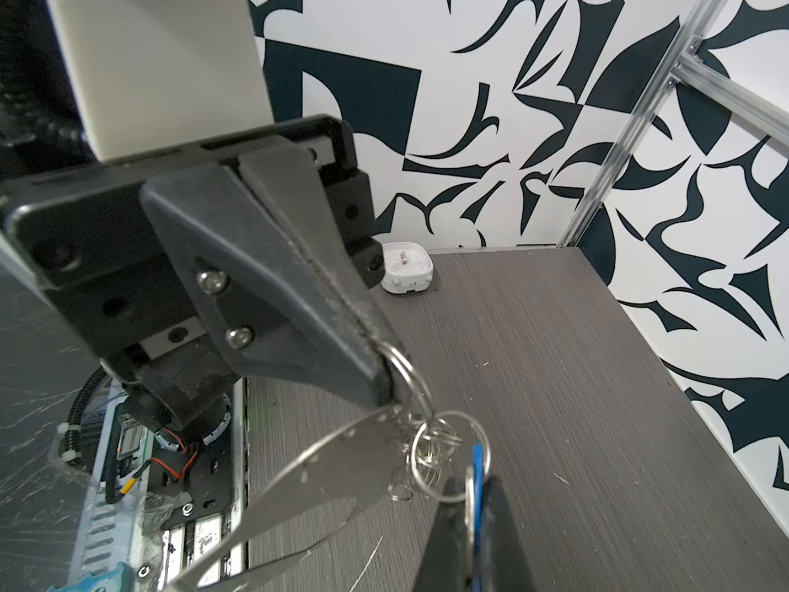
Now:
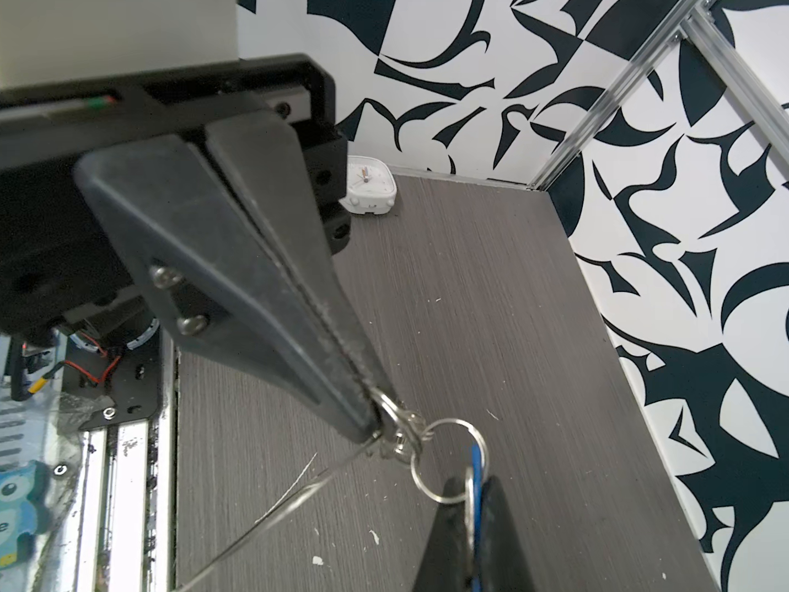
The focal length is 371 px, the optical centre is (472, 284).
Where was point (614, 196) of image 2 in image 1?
[645, 236]
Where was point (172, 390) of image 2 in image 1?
[243, 482]
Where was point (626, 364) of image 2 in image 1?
[700, 407]
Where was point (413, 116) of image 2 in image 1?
[440, 200]
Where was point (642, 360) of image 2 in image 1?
[718, 400]
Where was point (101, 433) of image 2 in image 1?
[180, 531]
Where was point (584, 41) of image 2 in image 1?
[584, 105]
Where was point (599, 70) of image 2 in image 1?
[604, 127]
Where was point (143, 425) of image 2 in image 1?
[217, 519]
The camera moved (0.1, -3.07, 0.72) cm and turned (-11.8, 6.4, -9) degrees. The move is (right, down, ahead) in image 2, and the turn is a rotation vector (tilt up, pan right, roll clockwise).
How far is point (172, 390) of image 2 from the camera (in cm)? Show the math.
Same point in image 1: (243, 482)
Lens distortion: small, but non-square pixels can throw off triangulation
Estimated depth ≈ 39.0 cm
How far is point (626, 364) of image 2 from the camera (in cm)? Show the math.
Same point in image 1: (700, 407)
Lens distortion: small
With the camera's turn undone = (700, 407) rotated by (11.8, -6.4, 9) degrees = (623, 349)
Parallax in y = 349 - 364 = -15 px
Pixels from centre = 349 - 284 = 65 px
Depth = (focal length * move down - pixels from centre * move ahead) / parallax = (371 * (-3.07) - 65 * 0.72) / (-15) = (-1138.97 - 46.8) / (-15) = -1185.77 / (-15) = 79.1 cm
